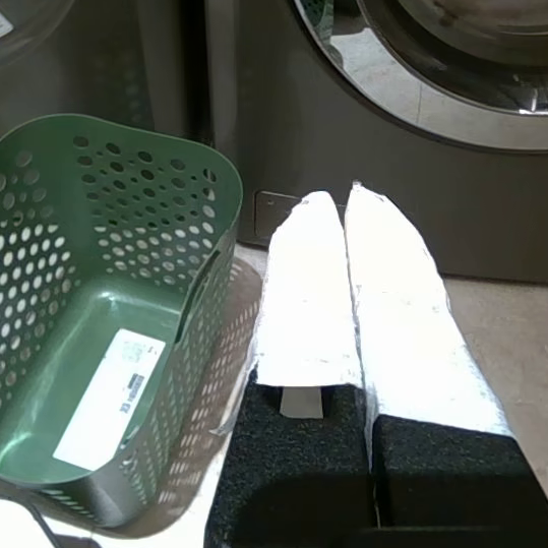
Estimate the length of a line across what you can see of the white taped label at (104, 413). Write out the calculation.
True span ~ 19.1 cm
Edges: (77, 466), (144, 336)
Apparent span = sqrt((144 - 77)**2 + (466 - 336)**2) = 146 px
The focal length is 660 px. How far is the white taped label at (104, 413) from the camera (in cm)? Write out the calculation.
Depth = focal length * true span / apparent span = 660 * 19.1 / 146 = 86.3 cm
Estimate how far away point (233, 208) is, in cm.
74.9
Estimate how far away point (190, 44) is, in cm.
80.1
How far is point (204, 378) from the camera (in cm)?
90.4
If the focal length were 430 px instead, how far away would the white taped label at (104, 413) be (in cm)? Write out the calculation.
Depth = focal length * true span / apparent span = 430 * 19.1 / 146 = 56.3 cm
